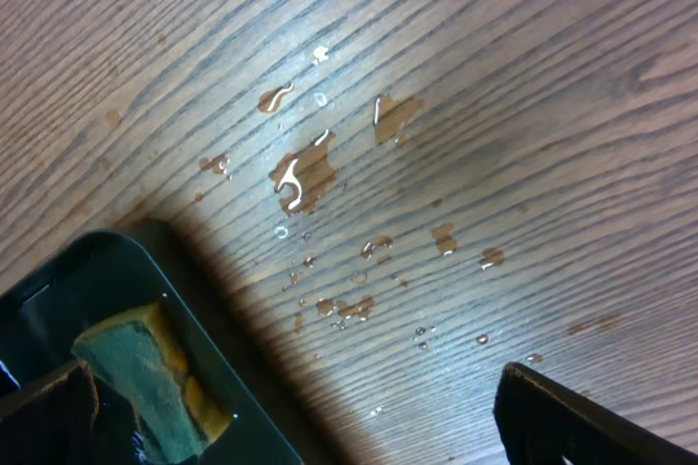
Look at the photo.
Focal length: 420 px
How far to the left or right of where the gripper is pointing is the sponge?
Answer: 9.2 cm left
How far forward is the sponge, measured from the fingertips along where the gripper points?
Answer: ~11.2 cm
